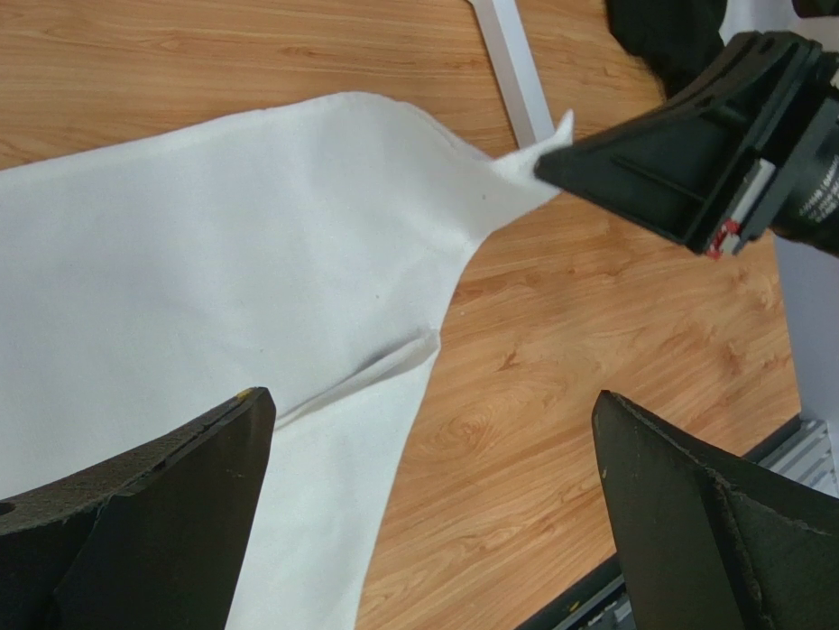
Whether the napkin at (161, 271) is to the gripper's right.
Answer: nope
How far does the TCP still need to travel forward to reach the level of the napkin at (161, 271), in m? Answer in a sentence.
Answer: Ignoring sideways offset, the napkin at (161, 271) is ahead of the fingertips along the gripper's pointing direction by 0.148 m.
